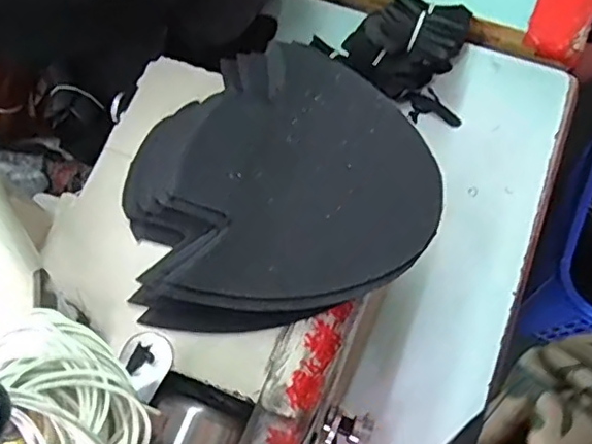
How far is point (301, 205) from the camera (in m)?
0.41
